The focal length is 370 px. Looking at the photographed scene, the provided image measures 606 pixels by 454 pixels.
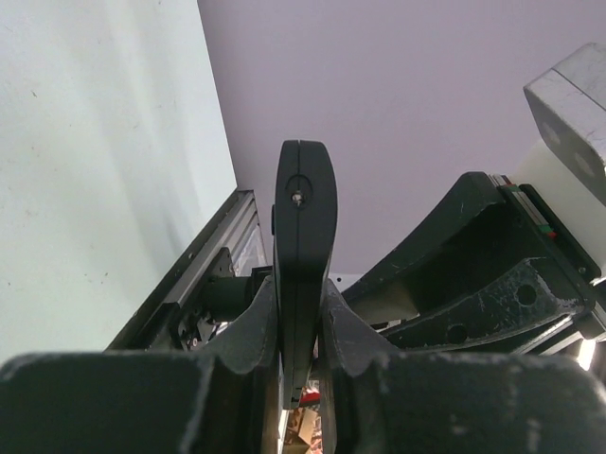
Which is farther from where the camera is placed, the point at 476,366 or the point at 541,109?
the point at 541,109

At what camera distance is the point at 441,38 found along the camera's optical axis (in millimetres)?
600

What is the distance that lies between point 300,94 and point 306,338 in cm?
63.6

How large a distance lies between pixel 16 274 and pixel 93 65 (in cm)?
19.7

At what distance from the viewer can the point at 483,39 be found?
1.942ft

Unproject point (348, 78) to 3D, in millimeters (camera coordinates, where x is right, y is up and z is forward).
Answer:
(75, 267, 650)

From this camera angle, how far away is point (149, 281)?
39.5 cm

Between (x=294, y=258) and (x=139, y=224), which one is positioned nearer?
(x=294, y=258)

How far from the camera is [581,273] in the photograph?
0.450ft

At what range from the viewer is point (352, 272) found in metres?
0.834

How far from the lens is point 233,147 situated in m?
0.731

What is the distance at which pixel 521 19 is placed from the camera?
573 mm

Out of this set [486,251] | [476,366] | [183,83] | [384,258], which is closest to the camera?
[476,366]

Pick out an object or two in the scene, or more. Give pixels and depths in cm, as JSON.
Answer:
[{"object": "remote control", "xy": [305, 236], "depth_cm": 7.9}]

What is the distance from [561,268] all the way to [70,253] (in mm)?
322

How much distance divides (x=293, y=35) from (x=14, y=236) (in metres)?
0.540

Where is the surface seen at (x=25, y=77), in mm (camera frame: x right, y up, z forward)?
(-201, 109, 261)

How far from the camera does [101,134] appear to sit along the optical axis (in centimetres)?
33.5
